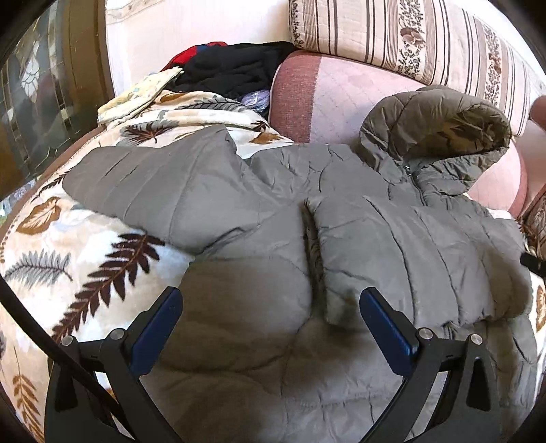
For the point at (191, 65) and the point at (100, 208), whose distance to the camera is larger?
point at (191, 65)

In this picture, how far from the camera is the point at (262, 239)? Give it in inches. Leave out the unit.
7.2

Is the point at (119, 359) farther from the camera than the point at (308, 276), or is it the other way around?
point at (308, 276)

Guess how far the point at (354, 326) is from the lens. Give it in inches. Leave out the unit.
5.1

